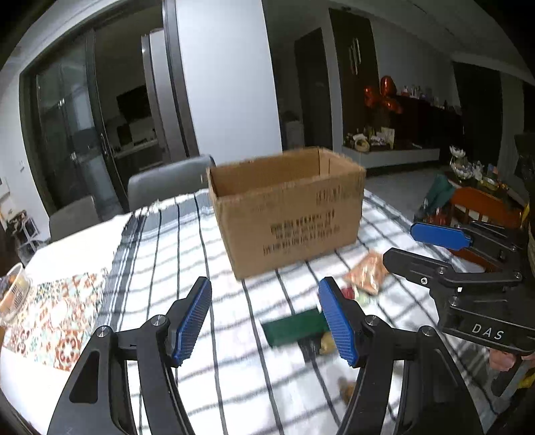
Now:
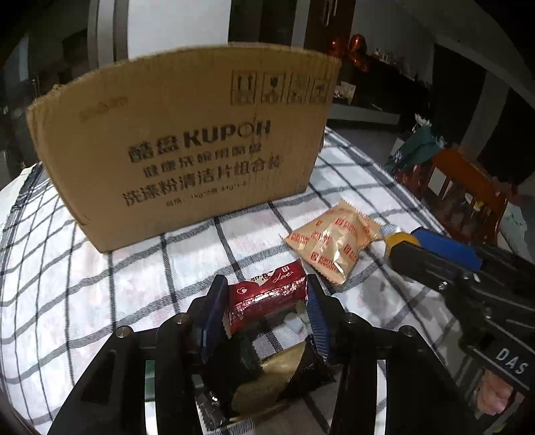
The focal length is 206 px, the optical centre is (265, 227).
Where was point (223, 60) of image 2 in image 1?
[313, 186]
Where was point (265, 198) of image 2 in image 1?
[332, 248]
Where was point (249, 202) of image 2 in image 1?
[324, 251]
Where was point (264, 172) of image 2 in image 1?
[332, 235]
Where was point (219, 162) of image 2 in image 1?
[311, 231]
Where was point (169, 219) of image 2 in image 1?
[282, 261]
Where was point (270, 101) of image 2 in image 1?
[333, 200]
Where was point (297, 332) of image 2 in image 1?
hidden
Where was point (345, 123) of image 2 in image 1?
[391, 169]
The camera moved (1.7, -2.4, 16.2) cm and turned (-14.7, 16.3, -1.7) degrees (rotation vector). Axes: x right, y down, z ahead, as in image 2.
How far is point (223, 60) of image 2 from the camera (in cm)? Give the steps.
Same point in image 1: (313, 186)
Lens distortion: too large to triangulate
Estimated depth ≈ 8.7 cm
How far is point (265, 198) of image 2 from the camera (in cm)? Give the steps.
Same point in image 1: (332, 248)
Lens distortion: small
With the camera's turn undone = (332, 248) rotated by (14.7, -16.3, 1.7) degrees = (271, 196)
Shift in x = 271 - 265 = 6 px, too small to triangulate
Estimated depth ≈ 20.5 cm
